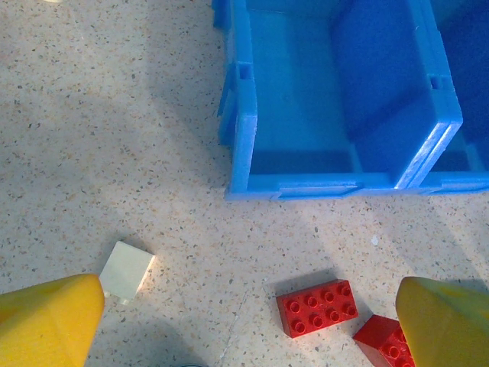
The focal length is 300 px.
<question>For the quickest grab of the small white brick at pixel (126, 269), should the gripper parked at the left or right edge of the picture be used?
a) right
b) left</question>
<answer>b)</answer>
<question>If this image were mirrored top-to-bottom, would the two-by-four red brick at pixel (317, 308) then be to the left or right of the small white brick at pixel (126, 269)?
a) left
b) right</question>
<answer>b)</answer>
